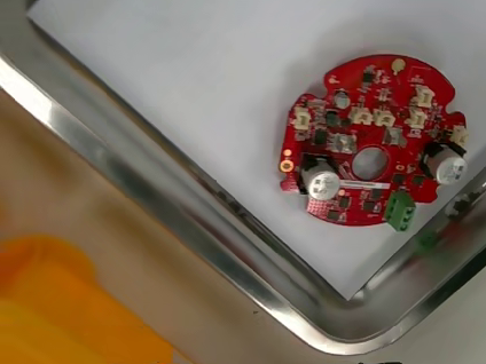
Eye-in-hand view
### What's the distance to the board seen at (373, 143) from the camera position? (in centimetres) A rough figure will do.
About 22 cm from the camera.

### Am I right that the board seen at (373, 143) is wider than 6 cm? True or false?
true

